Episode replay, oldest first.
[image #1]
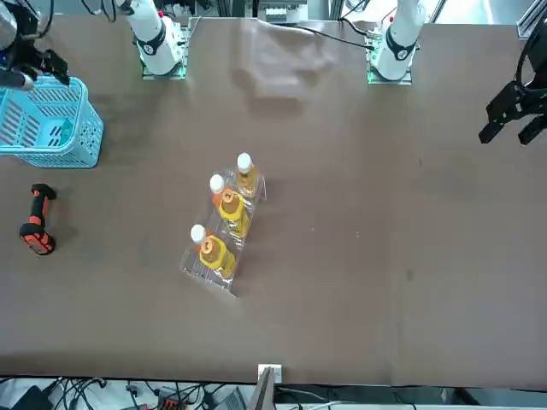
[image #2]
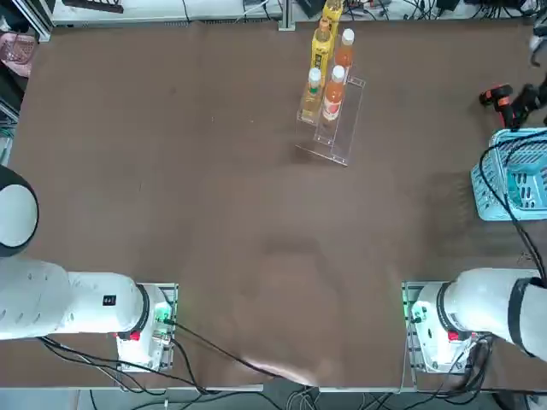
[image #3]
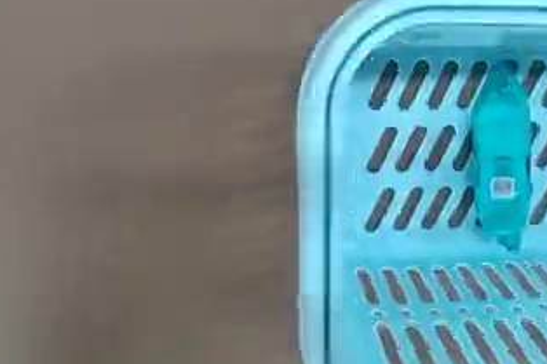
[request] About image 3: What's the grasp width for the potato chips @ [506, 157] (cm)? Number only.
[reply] 4.0
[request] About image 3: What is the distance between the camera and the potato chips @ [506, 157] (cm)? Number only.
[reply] 46.3
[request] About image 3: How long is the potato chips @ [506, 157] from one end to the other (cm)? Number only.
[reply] 13.2
